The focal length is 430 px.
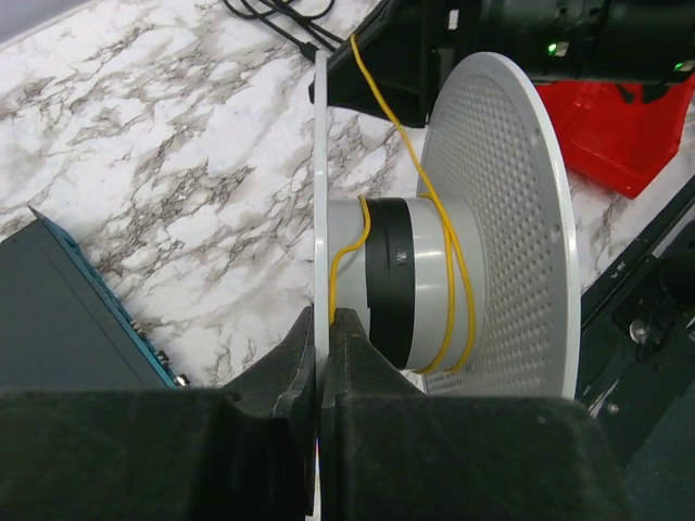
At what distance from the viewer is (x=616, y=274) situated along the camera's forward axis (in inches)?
20.59

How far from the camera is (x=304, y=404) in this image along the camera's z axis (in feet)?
0.23

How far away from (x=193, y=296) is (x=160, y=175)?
0.509 ft

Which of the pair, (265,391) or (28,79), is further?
(28,79)

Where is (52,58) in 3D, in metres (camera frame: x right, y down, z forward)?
(-0.376, -0.263, 0.532)

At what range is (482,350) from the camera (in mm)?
164

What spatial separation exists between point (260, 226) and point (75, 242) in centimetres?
20.1

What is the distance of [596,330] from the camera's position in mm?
497

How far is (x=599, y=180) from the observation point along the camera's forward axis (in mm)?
533

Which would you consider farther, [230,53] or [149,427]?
[230,53]

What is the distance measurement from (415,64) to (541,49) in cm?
6.5

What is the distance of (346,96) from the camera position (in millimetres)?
270

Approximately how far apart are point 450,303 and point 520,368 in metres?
0.04

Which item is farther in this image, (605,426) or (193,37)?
(193,37)

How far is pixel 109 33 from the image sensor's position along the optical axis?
551mm

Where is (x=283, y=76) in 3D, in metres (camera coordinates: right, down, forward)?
(-0.087, -0.249, 0.557)

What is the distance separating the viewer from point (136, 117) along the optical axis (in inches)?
20.42

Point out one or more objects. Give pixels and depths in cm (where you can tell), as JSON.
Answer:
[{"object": "black band", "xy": [388, 282]}, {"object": "grey hub", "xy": [434, 271], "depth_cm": 16.2}, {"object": "thin yellow cable", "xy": [413, 155]}]
